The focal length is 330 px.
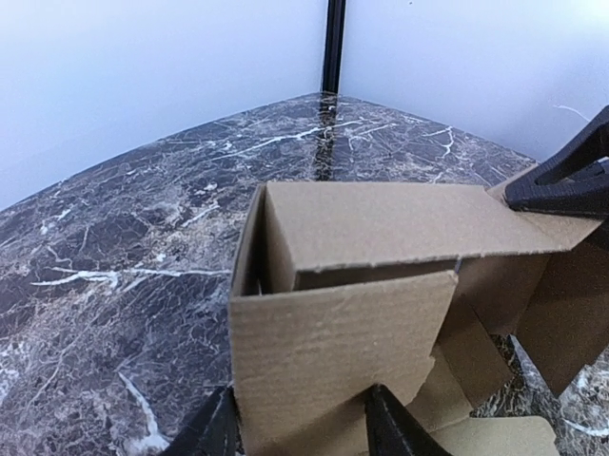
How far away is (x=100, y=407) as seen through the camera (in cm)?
13.6

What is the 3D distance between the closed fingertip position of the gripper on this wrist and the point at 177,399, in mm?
92

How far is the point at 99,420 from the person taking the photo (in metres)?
0.130

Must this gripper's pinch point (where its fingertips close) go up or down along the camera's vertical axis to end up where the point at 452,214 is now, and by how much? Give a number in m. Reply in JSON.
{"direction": "up", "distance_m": 0.059}

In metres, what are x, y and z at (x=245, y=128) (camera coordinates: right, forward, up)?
(-0.074, 0.461, 0.148)

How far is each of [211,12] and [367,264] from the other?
1.715ft

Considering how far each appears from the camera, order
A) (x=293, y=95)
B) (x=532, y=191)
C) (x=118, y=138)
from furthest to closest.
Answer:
(x=293, y=95) > (x=118, y=138) > (x=532, y=191)

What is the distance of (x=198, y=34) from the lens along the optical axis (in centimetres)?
42.9

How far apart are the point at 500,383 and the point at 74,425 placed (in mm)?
226

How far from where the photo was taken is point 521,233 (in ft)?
0.312

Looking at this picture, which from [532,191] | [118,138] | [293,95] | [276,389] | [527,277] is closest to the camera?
[276,389]

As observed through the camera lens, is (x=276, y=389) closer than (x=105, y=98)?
Yes

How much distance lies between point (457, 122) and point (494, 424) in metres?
0.604

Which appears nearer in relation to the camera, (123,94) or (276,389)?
(276,389)

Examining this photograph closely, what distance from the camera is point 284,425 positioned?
8.6 centimetres

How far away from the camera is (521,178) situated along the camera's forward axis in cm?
12.5

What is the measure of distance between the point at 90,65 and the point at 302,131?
31.1cm

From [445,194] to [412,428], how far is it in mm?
88

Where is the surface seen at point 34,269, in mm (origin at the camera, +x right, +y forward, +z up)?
(-218, 210, -33)

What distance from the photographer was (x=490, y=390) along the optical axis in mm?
138

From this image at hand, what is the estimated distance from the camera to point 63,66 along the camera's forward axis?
0.296 m

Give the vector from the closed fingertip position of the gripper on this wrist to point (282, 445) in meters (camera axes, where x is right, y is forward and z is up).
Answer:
(-0.007, 0.000, -0.018)

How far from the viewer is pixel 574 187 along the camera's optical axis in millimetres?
98

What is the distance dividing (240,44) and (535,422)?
0.617 m

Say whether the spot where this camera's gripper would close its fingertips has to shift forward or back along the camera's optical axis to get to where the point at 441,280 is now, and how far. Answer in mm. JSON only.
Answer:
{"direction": "back", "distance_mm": 20}

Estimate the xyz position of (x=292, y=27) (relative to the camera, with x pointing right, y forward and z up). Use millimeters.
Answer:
(-8, 575, 410)

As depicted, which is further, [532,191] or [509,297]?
[509,297]
